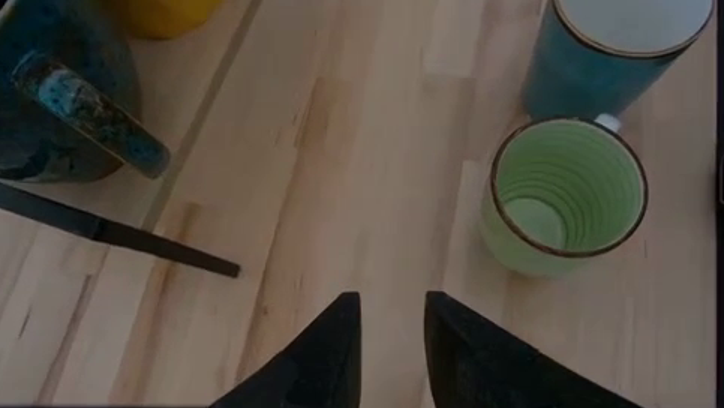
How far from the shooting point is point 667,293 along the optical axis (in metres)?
0.359

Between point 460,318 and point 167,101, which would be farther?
point 167,101

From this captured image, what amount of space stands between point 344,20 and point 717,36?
0.330 m

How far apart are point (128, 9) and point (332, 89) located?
20.3cm

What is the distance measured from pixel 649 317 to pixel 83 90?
1.244 feet

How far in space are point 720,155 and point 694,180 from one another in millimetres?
31

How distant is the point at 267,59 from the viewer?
0.452 metres

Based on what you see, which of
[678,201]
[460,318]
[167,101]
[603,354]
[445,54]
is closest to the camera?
[460,318]

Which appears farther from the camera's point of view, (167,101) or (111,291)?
(111,291)

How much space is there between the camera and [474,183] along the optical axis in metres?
0.398

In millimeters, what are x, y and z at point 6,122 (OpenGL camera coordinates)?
(-125, 29, -170)

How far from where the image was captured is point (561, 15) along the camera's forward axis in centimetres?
31.1

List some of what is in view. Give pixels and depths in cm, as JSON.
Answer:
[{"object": "green mug", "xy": [564, 195], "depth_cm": 34.6}]

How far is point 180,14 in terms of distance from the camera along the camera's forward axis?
10.68 inches

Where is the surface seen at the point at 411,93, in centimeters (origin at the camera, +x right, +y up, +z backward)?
(4.3, 9.6, -43.1)

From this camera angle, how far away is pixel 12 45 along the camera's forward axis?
0.155m

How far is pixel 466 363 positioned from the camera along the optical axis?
0.251 feet

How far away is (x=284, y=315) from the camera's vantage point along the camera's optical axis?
36.8 centimetres
